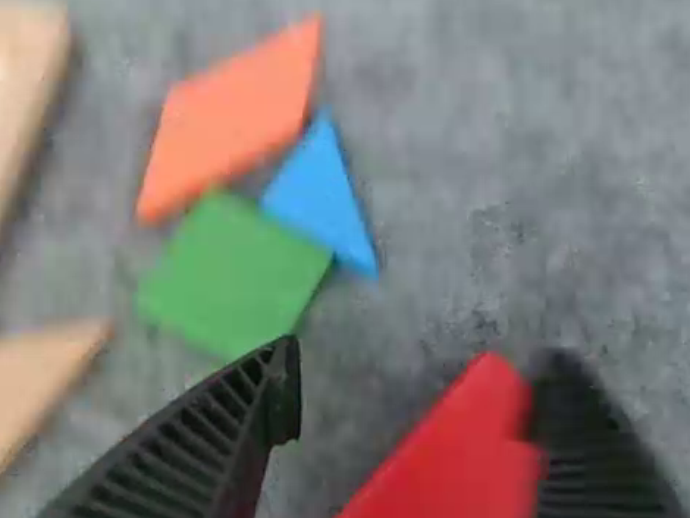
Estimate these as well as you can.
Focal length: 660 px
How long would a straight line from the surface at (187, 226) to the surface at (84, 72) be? ~4.8 cm
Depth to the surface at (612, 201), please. Maybe 18.3 cm.
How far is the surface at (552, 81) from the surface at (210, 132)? Roughly 9.9 cm.
